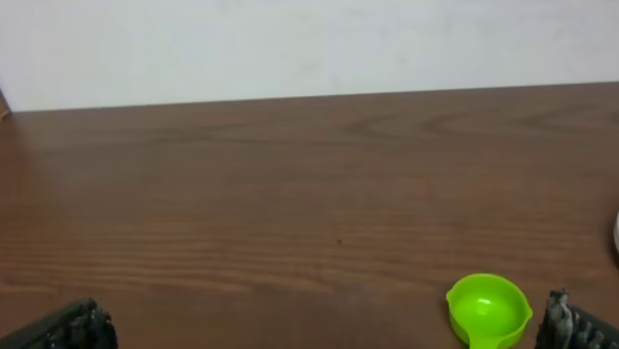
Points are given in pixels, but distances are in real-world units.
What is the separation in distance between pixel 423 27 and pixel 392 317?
384mm

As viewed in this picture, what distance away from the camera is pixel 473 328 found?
0.885 feet

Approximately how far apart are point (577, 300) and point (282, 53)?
440mm

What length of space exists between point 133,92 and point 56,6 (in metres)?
0.141

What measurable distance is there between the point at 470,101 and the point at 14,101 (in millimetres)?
648

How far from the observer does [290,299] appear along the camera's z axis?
319 mm

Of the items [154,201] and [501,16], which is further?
[501,16]

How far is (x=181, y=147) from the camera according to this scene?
53.2 cm

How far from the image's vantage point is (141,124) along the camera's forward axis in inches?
23.59

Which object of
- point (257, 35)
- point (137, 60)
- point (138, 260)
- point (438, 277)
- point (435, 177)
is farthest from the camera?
point (137, 60)

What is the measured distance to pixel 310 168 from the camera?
0.462 metres

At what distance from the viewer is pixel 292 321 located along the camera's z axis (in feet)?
0.991

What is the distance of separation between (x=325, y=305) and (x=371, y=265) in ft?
0.159

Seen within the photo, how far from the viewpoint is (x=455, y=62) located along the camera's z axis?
56.8 cm

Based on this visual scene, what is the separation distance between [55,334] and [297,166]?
0.388 metres

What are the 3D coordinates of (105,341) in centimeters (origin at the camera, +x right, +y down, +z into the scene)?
(-4.4, 3.6, 10.0)

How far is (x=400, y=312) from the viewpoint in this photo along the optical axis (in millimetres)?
299

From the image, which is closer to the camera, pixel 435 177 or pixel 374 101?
pixel 435 177

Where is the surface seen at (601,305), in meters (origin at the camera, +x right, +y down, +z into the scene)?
(0.188, 0.084, 0.282)

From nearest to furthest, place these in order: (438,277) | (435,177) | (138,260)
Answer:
1. (438,277)
2. (138,260)
3. (435,177)

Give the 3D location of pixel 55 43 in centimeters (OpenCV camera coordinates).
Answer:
(-34.5, -17.7, 62.3)

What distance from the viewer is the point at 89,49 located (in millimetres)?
621

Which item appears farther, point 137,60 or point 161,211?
point 137,60
